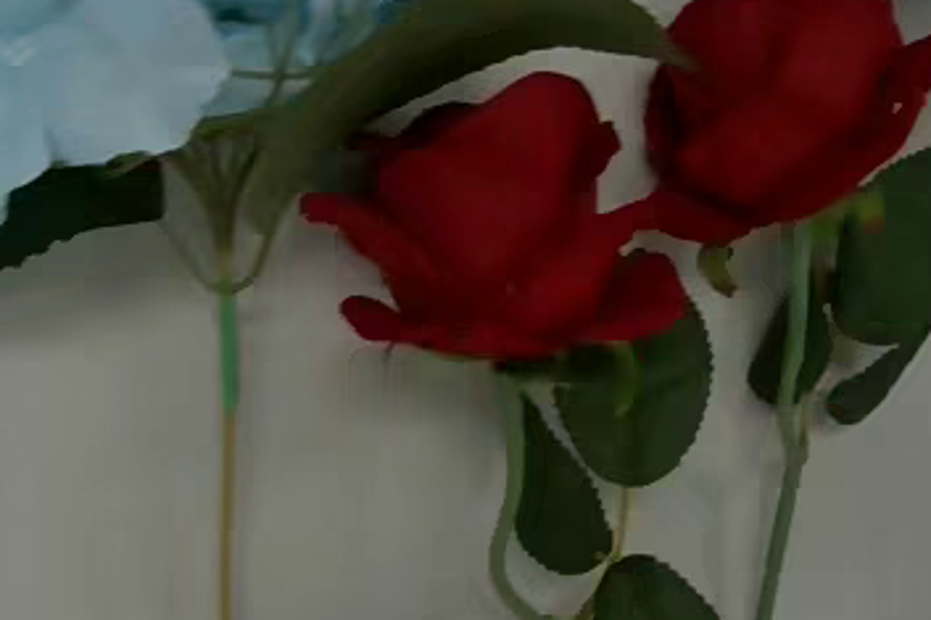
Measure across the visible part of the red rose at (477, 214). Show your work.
True span ~ 6.7 cm
Endpoints: (434, 109), (536, 358)
Span in pixels = sqrt((536 - 434)**2 + (358 - 109)**2) = 269 px
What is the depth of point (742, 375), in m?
0.339
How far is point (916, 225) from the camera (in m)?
0.318
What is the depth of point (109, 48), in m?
0.201
